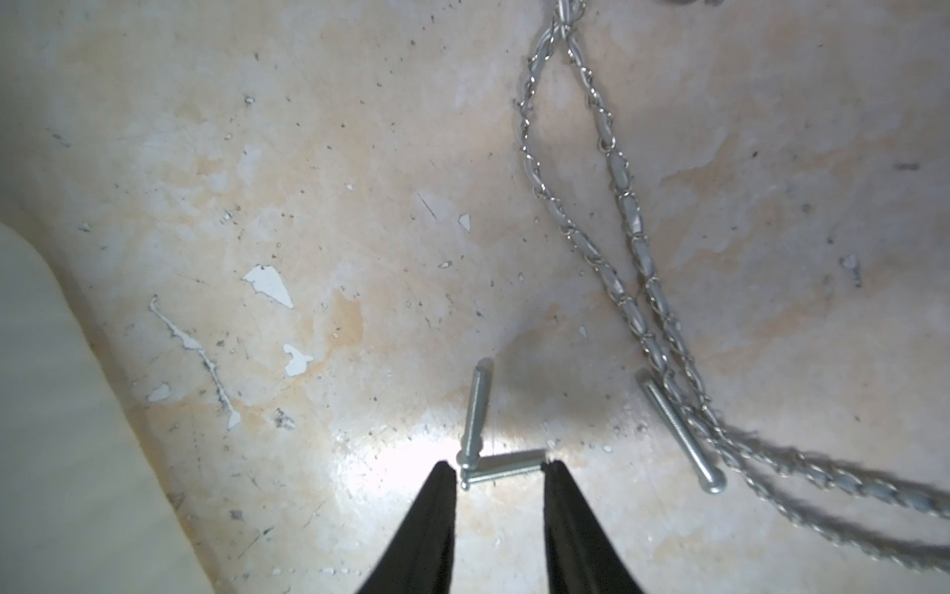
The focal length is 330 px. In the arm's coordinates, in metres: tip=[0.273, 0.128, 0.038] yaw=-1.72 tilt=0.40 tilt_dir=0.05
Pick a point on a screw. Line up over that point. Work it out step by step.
Screw: pixel (466, 459)
Spot straight below the gripper: (487, 434)
Gap right in the image ≈ -0.008 m
Gap up in the image ≈ -0.008 m
Image right, in the arm's axes = (cos(yaw), sin(yaw)) = (cos(-1.72), sin(-1.72)) = (-0.149, -0.989)
Image up, in the arm's axes = (-sin(yaw), cos(yaw)) = (0.989, -0.149)
Move = gap right × image right + gap up × image up = -0.008 × (-0.149, -0.989) + (-0.008) × (0.989, -0.149) = (-0.007, 0.009) m
Target = tip + move = (0.273, 0.128) + (-0.007, 0.009) = (0.266, 0.137) m
Length of the move = √((-0.007)² + 0.009²) = 0.011 m
Already lined up (within 0.02 m)? 0.011 < 0.02, so yes
